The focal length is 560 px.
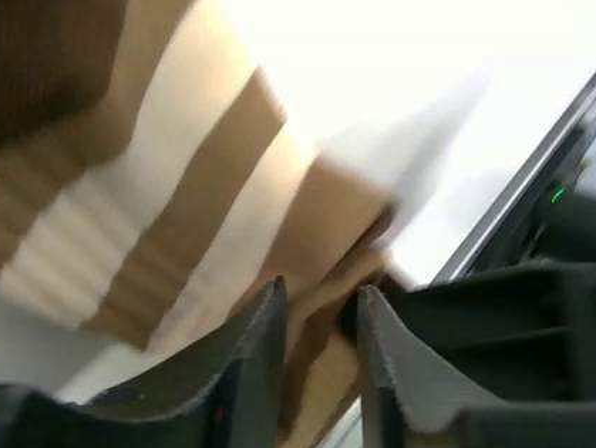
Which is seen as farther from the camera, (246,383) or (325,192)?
(325,192)

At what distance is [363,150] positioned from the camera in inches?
8.29

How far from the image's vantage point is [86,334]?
0.458 feet

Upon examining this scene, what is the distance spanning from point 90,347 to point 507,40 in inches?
9.81

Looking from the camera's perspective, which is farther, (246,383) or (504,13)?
(504,13)

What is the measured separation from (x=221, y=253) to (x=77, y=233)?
0.149ft

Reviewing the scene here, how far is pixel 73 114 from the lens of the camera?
0.112 m

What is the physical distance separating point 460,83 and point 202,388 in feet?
0.715

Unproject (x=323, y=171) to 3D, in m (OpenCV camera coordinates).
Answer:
(0.009, -0.017, 0.184)

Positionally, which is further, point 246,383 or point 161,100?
point 161,100

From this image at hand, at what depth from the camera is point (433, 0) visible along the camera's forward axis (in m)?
0.213

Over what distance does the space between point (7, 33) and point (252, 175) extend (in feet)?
0.244

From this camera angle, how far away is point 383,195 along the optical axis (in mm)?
187

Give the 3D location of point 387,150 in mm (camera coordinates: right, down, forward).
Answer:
(37, -30, 224)

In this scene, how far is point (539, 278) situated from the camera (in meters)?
0.170

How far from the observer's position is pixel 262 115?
0.515 feet

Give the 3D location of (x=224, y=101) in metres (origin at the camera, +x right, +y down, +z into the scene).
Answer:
(-0.019, -0.031, 0.145)

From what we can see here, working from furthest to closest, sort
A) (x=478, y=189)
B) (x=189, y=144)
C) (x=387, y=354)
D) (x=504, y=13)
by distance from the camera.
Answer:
1. (x=478, y=189)
2. (x=504, y=13)
3. (x=189, y=144)
4. (x=387, y=354)

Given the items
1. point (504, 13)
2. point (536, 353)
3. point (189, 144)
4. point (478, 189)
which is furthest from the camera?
point (478, 189)

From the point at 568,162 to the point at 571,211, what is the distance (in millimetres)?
63

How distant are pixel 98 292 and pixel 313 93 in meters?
0.088

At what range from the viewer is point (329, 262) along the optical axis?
180 millimetres

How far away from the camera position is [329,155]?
19.4 centimetres
